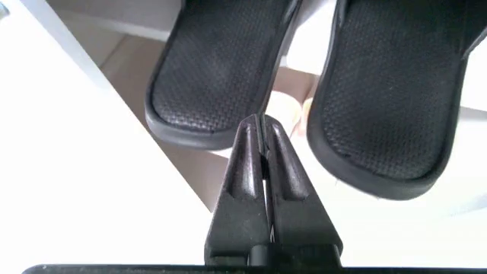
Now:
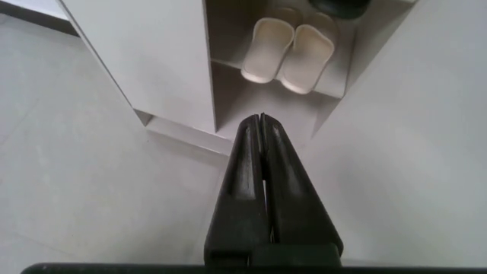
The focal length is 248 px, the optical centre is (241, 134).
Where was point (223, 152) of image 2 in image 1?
hidden
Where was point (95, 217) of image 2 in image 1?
out of view
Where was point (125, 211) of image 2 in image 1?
out of view
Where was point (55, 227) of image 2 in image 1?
out of view
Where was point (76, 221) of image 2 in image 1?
out of view
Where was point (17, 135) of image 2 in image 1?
out of view
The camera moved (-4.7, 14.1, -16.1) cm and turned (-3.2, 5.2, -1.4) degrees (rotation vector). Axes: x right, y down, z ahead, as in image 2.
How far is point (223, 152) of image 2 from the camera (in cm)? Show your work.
Same point in image 1: hidden, so can't triangulate
Depth by eye ≈ 86.6 cm
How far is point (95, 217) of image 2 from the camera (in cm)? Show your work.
Same point in image 1: out of view, so can't triangulate
Depth by eye ≈ 79.7 cm
